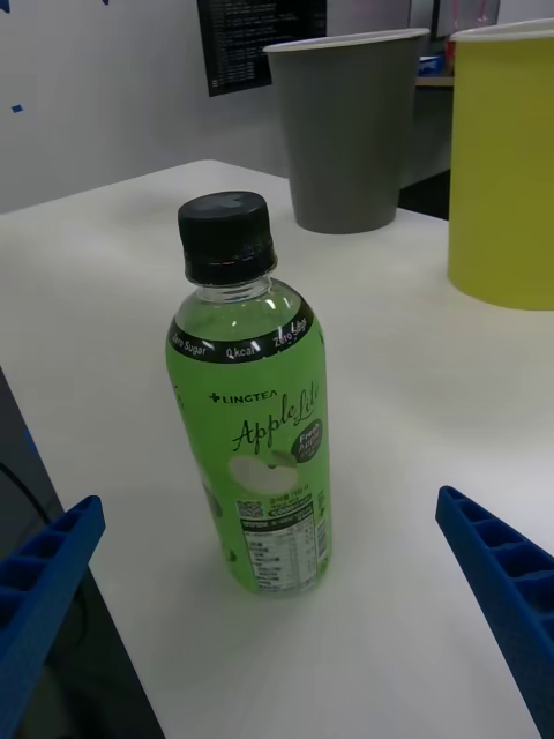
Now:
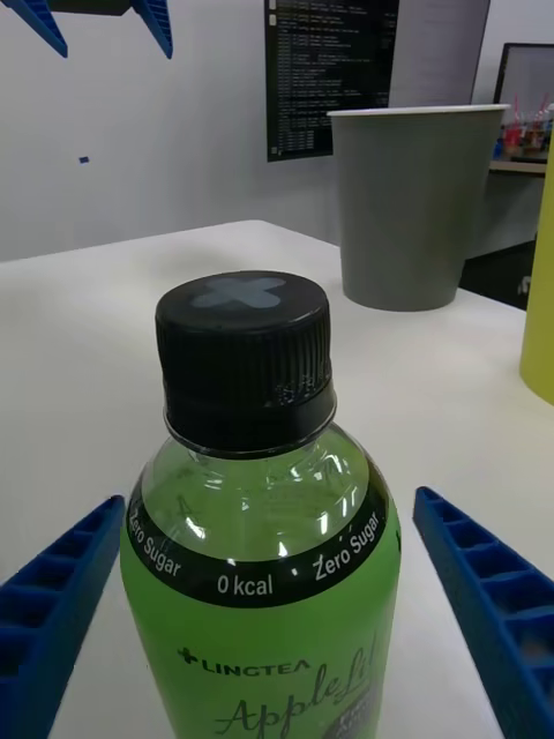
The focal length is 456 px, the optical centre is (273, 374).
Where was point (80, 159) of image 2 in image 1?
[13, 109]
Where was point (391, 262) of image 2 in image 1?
[334, 189]
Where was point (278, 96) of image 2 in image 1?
[212, 24]
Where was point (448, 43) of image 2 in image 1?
out of view
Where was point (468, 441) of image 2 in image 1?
[402, 331]
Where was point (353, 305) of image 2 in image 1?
[303, 231]
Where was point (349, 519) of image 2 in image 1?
[290, 319]
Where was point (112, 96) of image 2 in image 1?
[34, 34]
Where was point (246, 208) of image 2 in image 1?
[192, 148]
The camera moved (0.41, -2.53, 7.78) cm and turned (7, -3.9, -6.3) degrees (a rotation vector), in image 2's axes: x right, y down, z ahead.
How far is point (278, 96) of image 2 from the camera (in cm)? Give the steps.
In image 1: (212, 24)
Lens distortion: too large to triangulate
Depth by eye ≈ 152.1 cm
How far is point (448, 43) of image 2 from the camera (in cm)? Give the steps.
In image 1: out of view, so can't triangulate
Depth by eye ≈ 183.0 cm
